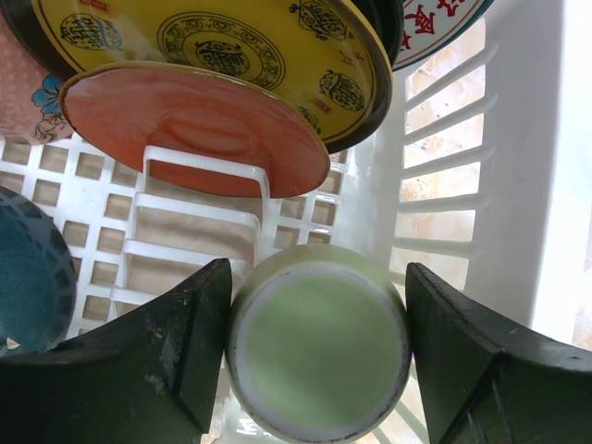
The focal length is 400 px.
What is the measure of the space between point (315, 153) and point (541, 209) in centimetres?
8.9

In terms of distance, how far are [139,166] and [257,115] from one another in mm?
96

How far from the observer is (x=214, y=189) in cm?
22.6

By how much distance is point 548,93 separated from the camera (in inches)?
4.89

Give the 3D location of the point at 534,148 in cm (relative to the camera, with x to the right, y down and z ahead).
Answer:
(7.9, -2.4, 12.8)

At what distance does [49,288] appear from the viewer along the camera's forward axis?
21.1 cm

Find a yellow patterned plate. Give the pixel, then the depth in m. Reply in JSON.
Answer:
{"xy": [270, 46], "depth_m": 0.160}

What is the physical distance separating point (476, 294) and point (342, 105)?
10.3cm

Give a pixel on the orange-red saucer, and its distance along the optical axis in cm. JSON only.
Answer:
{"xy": [186, 125], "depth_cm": 17.5}

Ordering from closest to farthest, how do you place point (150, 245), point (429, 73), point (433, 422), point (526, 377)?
point (526, 377), point (433, 422), point (150, 245), point (429, 73)

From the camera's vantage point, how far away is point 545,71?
126 millimetres

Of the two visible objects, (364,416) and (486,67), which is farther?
(486,67)

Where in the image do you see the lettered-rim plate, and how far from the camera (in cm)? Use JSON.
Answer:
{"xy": [427, 18], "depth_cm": 17.1}

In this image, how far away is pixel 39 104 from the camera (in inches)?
7.65

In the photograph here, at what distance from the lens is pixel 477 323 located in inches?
3.41

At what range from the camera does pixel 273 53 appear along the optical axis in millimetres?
164

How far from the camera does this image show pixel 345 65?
0.527 feet

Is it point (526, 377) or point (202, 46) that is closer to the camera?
point (526, 377)

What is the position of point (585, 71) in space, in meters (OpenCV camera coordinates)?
(0.091, -0.047, 0.120)

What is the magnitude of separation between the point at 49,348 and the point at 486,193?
0.229 m

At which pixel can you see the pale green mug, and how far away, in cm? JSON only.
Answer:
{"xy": [319, 343], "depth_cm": 12.6}
